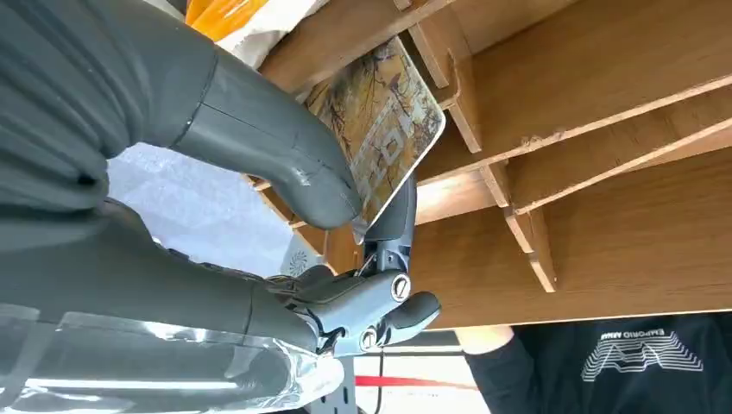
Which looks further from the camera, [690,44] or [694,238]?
[694,238]

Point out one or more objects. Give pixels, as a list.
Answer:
- card (377, 129)

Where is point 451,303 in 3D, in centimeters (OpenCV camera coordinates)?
(4.3, 4.8, 19.1)

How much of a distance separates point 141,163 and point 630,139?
1.875m

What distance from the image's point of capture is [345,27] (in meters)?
0.121

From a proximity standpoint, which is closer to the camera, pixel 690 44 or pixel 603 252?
pixel 690 44

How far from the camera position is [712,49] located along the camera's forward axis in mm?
93

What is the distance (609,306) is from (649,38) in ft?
0.330

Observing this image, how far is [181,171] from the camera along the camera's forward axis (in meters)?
1.675

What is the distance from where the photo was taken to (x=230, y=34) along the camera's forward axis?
0.129 meters

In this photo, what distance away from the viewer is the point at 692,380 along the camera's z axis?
0.599 metres

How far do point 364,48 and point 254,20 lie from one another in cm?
4.2

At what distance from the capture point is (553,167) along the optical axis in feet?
0.441

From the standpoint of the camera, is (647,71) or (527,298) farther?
(527,298)

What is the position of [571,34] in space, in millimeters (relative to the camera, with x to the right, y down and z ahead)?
(67, -58, 122)

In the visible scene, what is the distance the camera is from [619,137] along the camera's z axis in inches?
4.74

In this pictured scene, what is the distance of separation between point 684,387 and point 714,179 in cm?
66.1

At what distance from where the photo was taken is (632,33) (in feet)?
0.356
